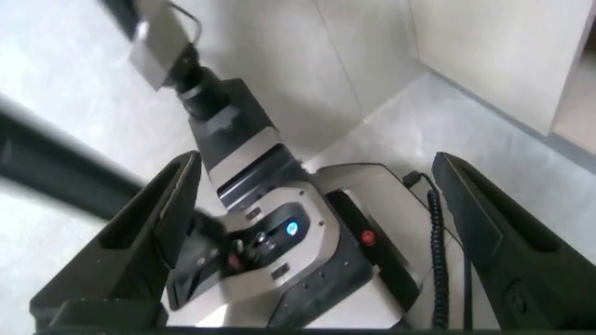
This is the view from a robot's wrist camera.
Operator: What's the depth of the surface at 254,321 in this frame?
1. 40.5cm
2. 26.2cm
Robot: 1. 40.5cm
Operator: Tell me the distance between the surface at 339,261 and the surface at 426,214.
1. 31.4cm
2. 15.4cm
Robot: 1. 31.4cm
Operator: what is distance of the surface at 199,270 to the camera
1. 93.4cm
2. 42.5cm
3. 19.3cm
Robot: 2. 42.5cm
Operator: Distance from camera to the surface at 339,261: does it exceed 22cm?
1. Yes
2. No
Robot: 1. Yes
